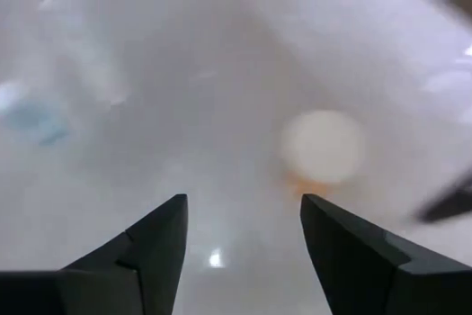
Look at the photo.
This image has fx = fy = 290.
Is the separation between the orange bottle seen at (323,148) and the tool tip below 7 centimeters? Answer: no
